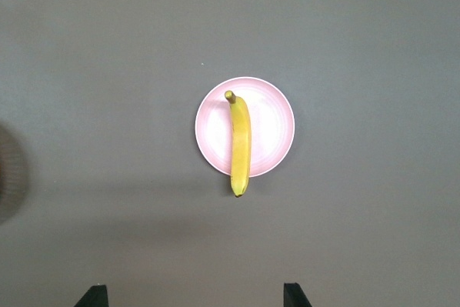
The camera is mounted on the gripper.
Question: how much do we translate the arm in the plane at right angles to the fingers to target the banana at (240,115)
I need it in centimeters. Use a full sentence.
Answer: Before approaching the banana, the arm must first move 6.0 centimetres to the right and 13.3 centimetres up.

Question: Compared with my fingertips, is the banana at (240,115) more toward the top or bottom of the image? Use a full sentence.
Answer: The banana at (240,115) is closer to the top edge than the fingertips.

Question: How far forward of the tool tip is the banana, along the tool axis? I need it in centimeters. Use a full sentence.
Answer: Moving straight along its axis, the tool tip reaches the level of the banana after 40.0 centimetres.

